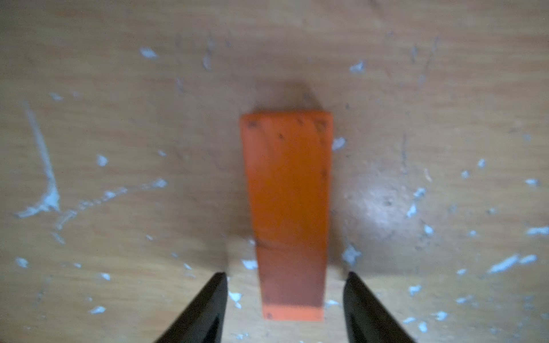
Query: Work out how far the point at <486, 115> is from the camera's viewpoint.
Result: About 6.7 cm
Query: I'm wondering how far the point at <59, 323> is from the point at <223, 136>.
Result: About 16.2 cm
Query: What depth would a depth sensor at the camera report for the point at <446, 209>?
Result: About 8.2 cm
